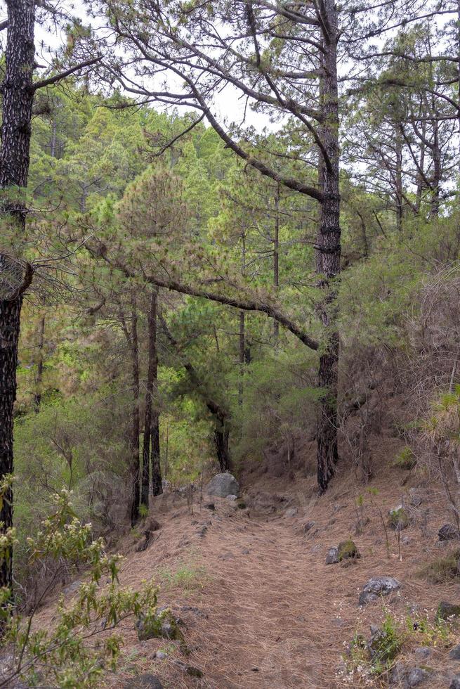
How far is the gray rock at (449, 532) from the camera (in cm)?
542.6
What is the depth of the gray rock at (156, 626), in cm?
411.3
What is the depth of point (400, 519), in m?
6.422
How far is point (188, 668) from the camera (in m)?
3.805
